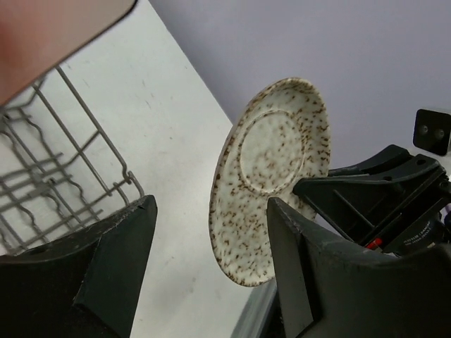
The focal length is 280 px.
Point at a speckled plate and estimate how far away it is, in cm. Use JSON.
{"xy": [277, 144], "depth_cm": 21.6}
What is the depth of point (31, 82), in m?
0.254
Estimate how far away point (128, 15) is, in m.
0.195
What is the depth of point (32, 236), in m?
0.286
